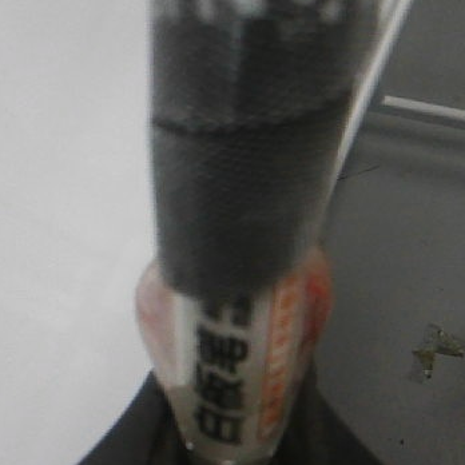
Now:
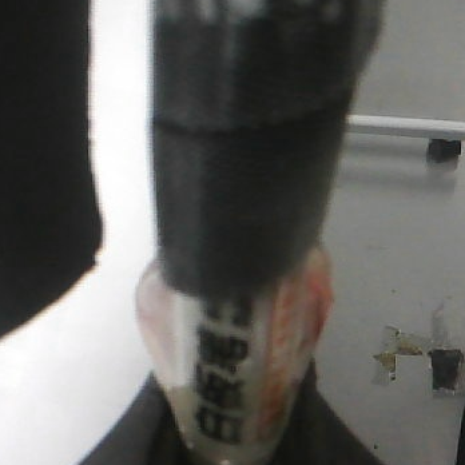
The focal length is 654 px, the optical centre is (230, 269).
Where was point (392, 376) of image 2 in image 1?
[428, 374]
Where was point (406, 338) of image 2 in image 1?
[448, 338]
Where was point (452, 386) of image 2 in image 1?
out of view
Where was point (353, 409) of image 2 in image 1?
[384, 399]
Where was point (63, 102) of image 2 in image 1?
moved
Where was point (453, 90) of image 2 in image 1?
out of view
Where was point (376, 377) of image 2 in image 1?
[410, 374]
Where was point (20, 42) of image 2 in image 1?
moved
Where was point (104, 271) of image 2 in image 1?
hidden
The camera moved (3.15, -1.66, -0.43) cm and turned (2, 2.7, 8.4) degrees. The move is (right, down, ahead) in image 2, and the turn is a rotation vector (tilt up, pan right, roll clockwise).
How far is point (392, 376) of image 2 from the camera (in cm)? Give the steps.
Match in image 1: (428, 374)
Lens distortion: small
With the camera's turn undone = (428, 374) rotated by (-2, -2.7, -8.4) degrees = (411, 368)
Parallax in x = 411 - 392 = 19 px
Pixels from centre = 411 - 230 = 181 px
Depth = (focal length * move right - pixels from centre * move ahead) / parallax = (654 * 3.15 - 181 * (-0.43)) / 19 = (2060.1 - (-77.83)) / 19 = 2137.93 / 19 = 112.5 cm
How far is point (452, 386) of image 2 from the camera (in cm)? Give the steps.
Match in image 1: out of view, so can't triangulate
Depth by eye ~ 108.3 cm
